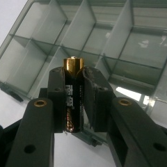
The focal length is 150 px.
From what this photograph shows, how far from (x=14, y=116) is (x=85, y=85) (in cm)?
15.0

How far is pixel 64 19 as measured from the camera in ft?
0.717

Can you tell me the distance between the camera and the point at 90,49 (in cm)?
19.4

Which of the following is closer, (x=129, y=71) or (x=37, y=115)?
(x=37, y=115)

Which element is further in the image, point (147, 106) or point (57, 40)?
point (57, 40)

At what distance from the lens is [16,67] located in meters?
0.173

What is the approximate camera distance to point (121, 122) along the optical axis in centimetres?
6.4

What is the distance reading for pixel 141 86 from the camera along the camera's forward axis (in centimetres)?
15.6

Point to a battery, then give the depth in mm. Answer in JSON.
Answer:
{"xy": [73, 96], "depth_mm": 93}

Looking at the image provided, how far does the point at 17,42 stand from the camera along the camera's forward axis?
0.212 m

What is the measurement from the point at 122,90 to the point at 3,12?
12.06 inches

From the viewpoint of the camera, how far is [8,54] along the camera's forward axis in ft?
0.662

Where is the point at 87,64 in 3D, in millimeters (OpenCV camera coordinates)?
(4, -21, 166)

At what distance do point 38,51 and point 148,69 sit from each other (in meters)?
0.135

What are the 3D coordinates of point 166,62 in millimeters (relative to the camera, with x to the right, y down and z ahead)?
(58, -15, 116)

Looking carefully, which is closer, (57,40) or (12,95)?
(12,95)

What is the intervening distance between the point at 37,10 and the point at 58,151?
19.1cm

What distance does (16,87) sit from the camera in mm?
180
